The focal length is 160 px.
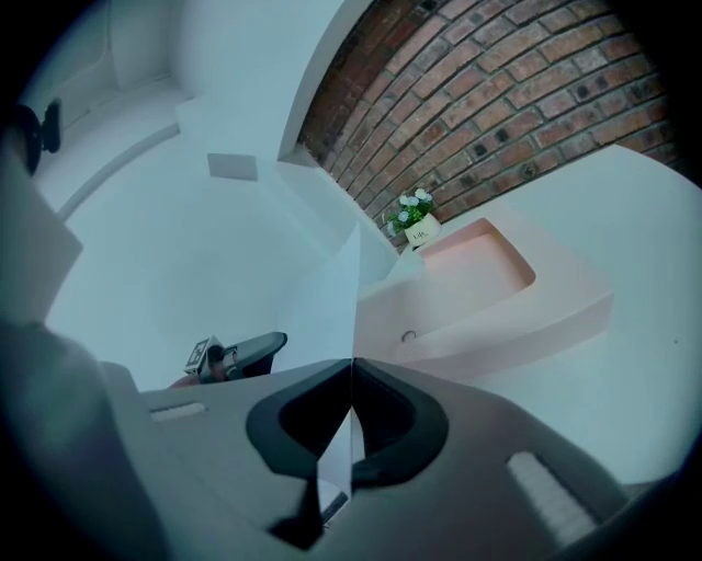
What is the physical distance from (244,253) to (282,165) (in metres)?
0.408

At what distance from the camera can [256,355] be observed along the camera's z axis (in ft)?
0.645

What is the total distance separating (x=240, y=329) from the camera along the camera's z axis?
1.749ft

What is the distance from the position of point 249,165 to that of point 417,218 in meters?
0.744

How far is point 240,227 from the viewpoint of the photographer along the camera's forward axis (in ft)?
1.994

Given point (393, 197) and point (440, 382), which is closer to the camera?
point (440, 382)

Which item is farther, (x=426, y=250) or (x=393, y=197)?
(x=393, y=197)

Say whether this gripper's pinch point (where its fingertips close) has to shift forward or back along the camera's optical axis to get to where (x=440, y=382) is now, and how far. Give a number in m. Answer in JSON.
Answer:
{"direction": "back", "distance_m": 0.037}

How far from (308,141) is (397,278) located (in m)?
0.708

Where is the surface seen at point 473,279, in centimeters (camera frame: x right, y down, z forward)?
(21.6, 0.3, 26.4)

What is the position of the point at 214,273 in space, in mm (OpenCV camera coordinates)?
(-529, -19, 523)

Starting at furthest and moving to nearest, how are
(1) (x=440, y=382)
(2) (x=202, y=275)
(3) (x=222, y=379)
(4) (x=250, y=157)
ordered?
(4) (x=250, y=157)
(2) (x=202, y=275)
(3) (x=222, y=379)
(1) (x=440, y=382)

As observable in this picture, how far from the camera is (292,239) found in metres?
0.708

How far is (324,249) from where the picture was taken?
29.83 inches

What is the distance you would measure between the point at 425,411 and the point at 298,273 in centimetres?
69.8

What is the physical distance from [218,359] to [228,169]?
80.1cm

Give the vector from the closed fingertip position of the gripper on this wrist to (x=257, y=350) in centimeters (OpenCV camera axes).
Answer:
(-12.7, 4.6, 9.4)

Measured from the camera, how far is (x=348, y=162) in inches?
23.51

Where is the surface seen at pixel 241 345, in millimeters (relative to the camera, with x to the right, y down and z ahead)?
(-168, 101, 212)

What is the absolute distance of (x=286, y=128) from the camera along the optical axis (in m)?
0.463

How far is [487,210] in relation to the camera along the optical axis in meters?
0.382

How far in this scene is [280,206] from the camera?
0.710m

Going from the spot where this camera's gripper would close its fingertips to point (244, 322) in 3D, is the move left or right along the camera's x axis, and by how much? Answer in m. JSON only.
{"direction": "left", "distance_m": 0.403}

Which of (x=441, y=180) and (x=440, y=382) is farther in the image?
(x=441, y=180)

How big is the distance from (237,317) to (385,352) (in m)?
0.550

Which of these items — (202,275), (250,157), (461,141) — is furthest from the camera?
(250,157)

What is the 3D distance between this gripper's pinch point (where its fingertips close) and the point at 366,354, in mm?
230
